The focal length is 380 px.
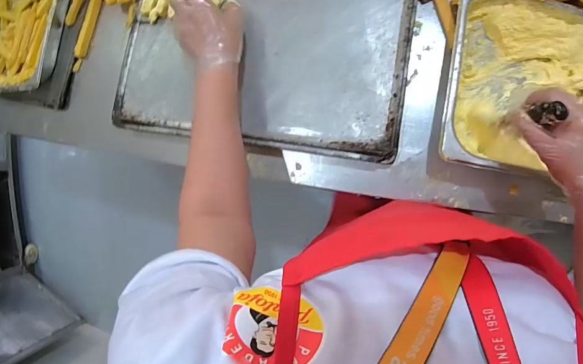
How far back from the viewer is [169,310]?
22.2 centimetres

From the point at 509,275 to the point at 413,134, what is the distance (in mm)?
312

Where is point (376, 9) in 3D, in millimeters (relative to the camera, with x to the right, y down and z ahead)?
(116, -253, 510)

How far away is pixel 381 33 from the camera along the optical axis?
50.2 cm

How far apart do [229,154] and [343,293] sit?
24.2 cm

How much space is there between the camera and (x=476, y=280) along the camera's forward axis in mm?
251

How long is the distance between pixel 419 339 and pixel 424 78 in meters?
0.416

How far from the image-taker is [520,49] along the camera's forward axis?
45.6 centimetres

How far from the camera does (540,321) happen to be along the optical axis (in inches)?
8.51

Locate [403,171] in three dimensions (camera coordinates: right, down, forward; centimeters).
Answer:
(16.2, -1.5, 53.7)

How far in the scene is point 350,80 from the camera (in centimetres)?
51.7

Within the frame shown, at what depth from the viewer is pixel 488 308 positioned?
0.743 feet

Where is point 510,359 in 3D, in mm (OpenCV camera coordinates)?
(132, 115, 193)

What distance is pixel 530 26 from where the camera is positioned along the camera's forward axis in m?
0.435

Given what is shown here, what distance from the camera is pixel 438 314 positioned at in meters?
0.229
